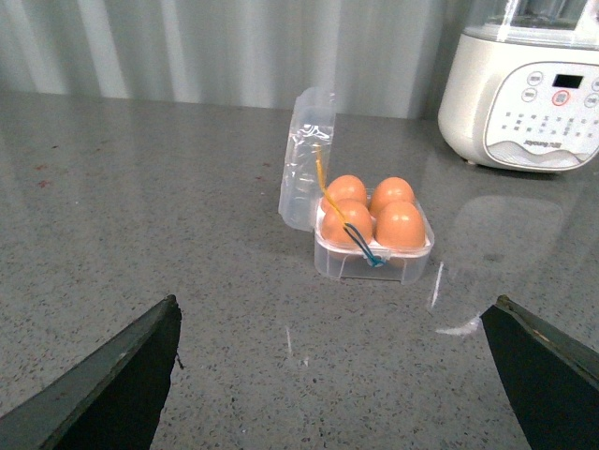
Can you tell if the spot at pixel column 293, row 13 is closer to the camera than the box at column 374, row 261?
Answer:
no
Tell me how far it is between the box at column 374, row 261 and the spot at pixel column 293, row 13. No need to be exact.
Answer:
57 cm
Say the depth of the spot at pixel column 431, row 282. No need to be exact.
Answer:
32 cm
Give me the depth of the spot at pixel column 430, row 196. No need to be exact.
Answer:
46 cm
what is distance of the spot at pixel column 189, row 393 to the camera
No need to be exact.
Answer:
22 cm
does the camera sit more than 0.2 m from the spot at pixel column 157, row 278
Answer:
yes
